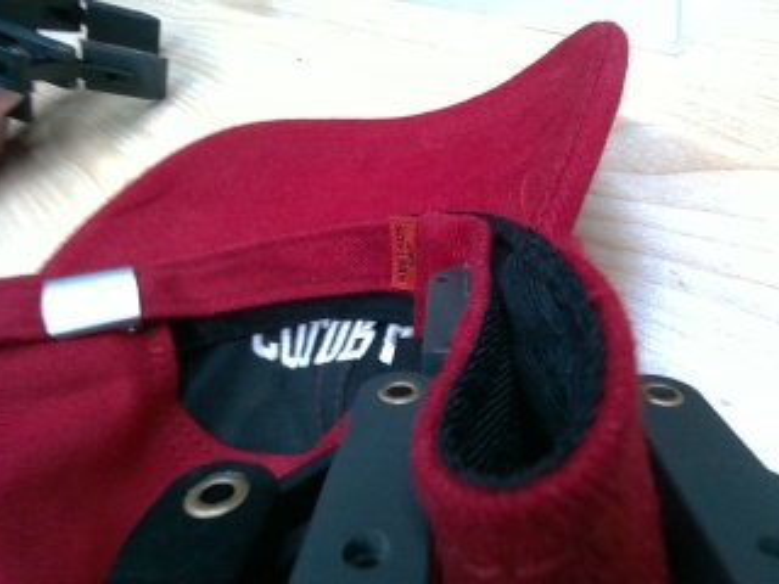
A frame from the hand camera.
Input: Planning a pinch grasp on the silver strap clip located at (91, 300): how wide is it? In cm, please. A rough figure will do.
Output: ~2 centimetres
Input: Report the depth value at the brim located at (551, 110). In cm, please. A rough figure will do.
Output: ~17 centimetres
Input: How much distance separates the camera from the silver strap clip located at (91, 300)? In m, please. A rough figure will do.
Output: ~0.17 metres
